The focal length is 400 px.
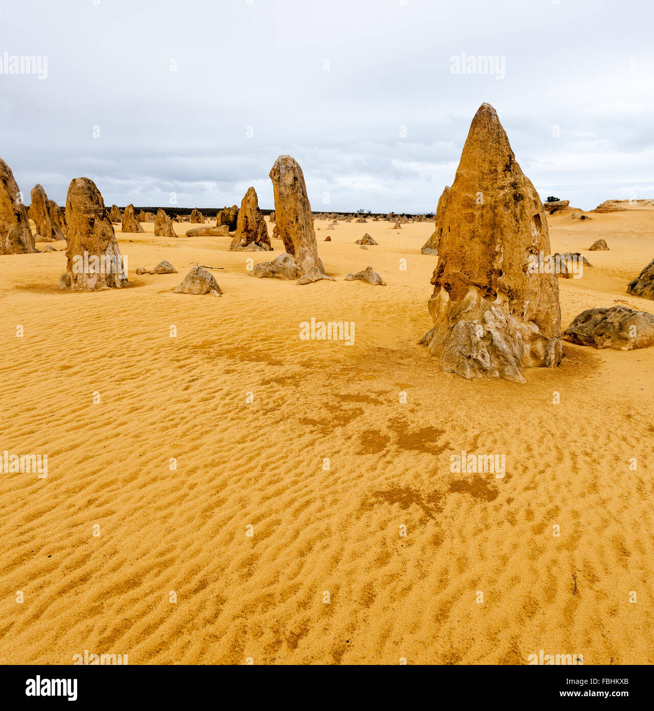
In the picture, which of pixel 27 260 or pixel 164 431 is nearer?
pixel 164 431

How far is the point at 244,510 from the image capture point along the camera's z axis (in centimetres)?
405

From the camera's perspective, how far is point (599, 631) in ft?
9.36

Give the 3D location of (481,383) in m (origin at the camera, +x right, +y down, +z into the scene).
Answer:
(2.74, 0.50, 7.13)

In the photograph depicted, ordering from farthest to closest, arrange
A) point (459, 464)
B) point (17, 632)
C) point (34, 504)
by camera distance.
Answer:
point (459, 464) → point (34, 504) → point (17, 632)

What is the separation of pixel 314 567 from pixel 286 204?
1582 cm

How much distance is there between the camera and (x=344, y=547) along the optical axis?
3.62m

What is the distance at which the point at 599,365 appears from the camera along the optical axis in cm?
804

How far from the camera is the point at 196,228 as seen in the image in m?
33.6

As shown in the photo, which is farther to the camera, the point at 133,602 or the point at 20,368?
the point at 20,368

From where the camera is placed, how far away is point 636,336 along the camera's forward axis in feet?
28.5

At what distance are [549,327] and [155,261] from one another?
17.4 metres

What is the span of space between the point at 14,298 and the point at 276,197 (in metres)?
10.2

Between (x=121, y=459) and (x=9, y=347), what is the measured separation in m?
5.24

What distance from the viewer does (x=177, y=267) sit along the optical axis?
18.1 metres

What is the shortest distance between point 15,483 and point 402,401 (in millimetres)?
5116

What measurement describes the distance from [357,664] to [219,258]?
20391 millimetres

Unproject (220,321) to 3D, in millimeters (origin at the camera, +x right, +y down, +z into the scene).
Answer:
(-2738, -873, 10344)

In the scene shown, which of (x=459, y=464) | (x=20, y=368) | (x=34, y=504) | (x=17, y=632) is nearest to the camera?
(x=17, y=632)

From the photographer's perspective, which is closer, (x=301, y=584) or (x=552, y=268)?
(x=301, y=584)

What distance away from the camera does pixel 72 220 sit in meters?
12.5

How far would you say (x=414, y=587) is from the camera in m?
3.21

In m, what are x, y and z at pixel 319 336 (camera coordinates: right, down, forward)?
(-0.19, -0.47, 9.88)
